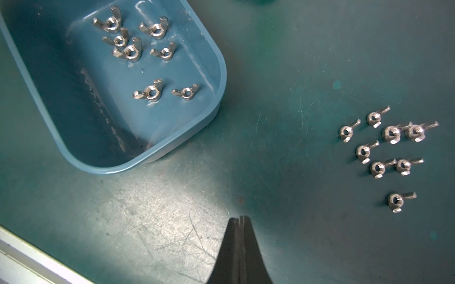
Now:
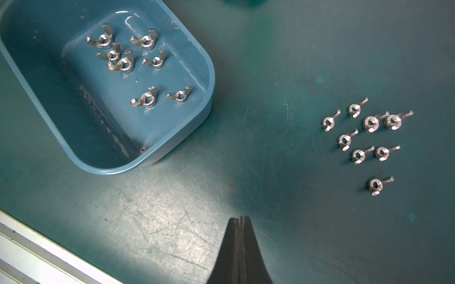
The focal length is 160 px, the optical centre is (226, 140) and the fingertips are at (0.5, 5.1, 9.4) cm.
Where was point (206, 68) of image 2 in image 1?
[218, 66]
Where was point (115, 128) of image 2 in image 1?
[114, 119]
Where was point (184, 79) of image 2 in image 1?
[192, 75]
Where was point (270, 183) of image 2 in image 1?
[282, 196]
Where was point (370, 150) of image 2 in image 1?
[392, 164]
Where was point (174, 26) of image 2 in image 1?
[187, 17]
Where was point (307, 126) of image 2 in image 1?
[324, 136]
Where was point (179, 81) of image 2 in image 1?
[187, 77]
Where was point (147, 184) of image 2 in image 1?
[151, 196]
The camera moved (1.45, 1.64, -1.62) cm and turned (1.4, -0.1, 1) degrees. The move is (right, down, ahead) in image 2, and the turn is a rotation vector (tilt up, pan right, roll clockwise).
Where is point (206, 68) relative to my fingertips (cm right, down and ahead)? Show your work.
In image 1: (218, 66)
Lens distortion: small
Corrected for the turn = (218, 66) rotated by (-1.4, 0.1, -1) degrees = (217, 71)
Shift in x = 217 - 206 = 11 px
Pixels from centre = 217 - 226 = -9 px
Depth = (focal length * move right - pixels from centre * move ahead) / shift = (160 * 1.45 - (-9) * (-1.62)) / 11 = (232 - 14.58) / 11 = 217.42 / 11 = 19.8 cm
Right of the camera: about -2.5 cm
Down from the camera: about -8.4 cm
Offset = (right, down, depth) - fingertips = (-2.5, -8.4, 19.8) - (0.5, 5.1, 9.4) = (-3.0, -13.5, 10.4) cm
Between the fingers? no
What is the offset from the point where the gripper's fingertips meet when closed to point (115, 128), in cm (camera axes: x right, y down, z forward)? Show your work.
In image 1: (114, 119)
Lens distortion: small
Corrected for the turn = (114, 119) rotated by (-1.4, 0.1, -1) degrees = (114, 125)
Shift in y = 125 - 128 = -3 px, too small to triangulate
Depth: about 22.7 cm
Right of the camera: about -16.0 cm
Down from the camera: about -1.7 cm
Offset = (right, down, depth) - fingertips = (-16.0, -1.7, 22.7) - (0.5, 5.1, 9.4) = (-16.5, -6.8, 13.3) cm
Between the fingers? no
